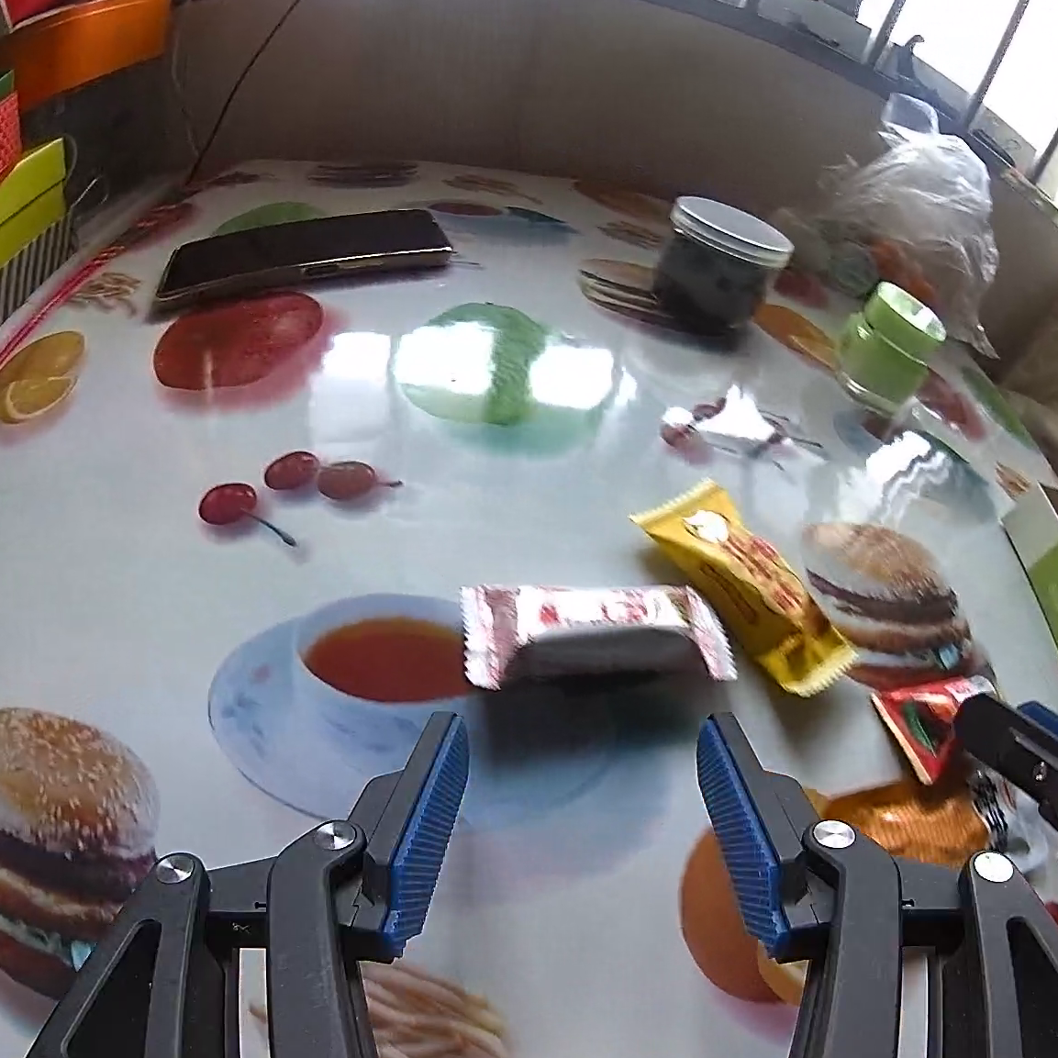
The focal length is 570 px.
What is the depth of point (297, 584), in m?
0.150
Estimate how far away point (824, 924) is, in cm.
6.2
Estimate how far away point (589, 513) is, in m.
0.190
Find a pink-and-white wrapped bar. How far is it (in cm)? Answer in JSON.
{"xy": [595, 632], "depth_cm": 14.4}
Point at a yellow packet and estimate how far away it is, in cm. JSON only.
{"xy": [742, 585], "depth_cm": 16.7}
